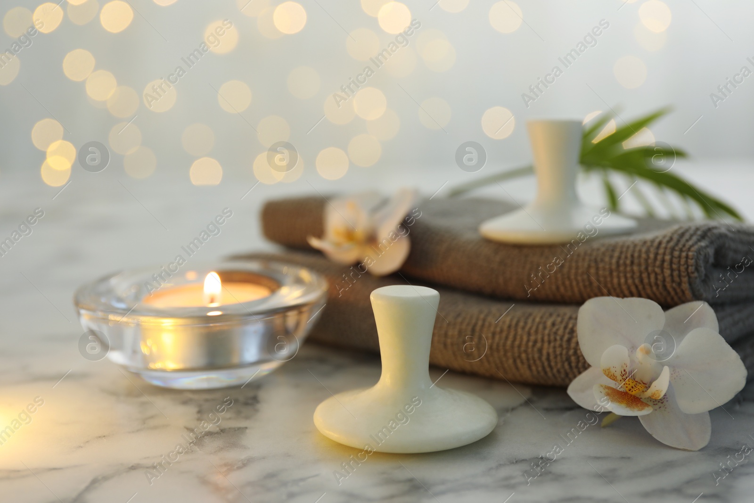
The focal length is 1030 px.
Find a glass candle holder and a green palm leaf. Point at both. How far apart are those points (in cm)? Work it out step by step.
Glass candle holder: pixel (203, 328), depth ≈ 37.0 cm
Green palm leaf: pixel (628, 167), depth ≈ 54.0 cm
Gap in the image plane ≈ 20.8 cm
Depth gap = 54.0 − 37.0 = 17.0 cm
Straight-line distance = √(gap in the image plane² + depth gap²) = √(20.8² + 17.0²) = 26.9 cm
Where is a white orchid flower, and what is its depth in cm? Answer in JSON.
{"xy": [657, 366], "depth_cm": 34.1}
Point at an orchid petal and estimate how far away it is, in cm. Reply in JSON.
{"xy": [615, 324], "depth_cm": 34.7}
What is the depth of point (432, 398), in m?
0.347
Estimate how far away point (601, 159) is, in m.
0.540
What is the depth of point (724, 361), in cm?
33.8
